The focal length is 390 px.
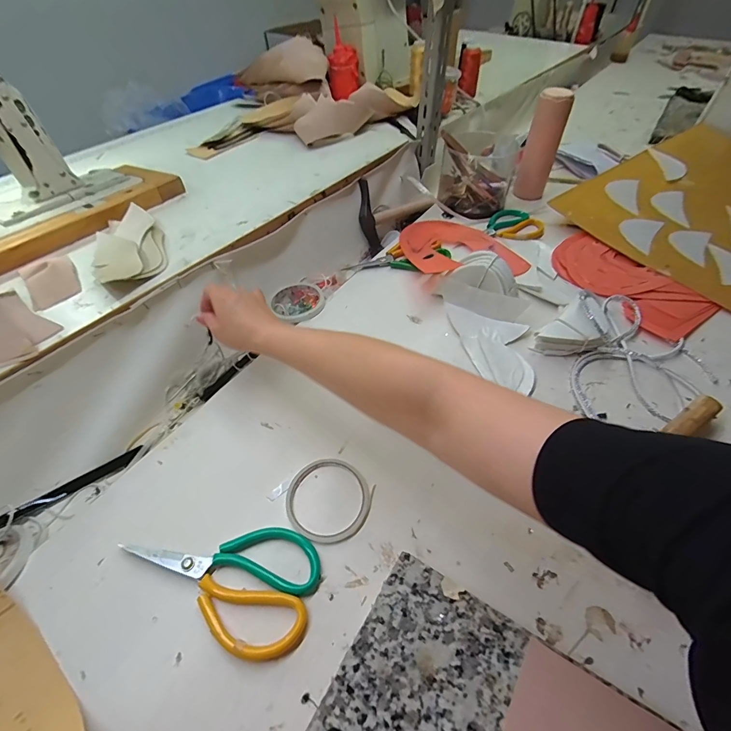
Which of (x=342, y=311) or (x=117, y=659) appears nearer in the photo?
(x=117, y=659)

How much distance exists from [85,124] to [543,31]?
6.489 feet

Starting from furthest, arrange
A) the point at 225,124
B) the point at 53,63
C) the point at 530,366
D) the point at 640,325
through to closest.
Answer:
the point at 53,63, the point at 225,124, the point at 640,325, the point at 530,366

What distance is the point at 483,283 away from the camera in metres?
0.59

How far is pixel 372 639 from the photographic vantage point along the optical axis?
1.039 ft

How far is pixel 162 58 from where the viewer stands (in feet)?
5.49

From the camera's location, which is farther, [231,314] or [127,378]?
[127,378]

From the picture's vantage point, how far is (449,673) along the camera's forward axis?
0.992 feet

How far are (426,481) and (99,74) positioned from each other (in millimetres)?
2087

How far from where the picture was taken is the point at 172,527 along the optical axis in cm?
39.7

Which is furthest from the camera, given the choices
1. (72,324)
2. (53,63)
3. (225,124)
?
(53,63)

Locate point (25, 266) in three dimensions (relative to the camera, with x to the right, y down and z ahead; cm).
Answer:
(-45.8, -13.3, 52.4)

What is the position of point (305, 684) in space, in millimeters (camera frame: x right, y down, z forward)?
(-49, 261, 318)

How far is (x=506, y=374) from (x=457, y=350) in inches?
3.01

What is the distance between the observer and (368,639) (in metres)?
0.32

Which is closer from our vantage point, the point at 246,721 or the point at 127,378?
the point at 246,721

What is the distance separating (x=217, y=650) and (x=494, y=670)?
0.23m

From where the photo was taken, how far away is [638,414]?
49.2cm

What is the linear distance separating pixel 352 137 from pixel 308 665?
0.90m

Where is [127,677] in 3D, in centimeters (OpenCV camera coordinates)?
(-19.7, 25.8, 32.2)

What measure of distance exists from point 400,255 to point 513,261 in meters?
0.21

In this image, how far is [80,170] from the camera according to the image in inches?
30.01

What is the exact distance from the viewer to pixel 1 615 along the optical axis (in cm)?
34.4
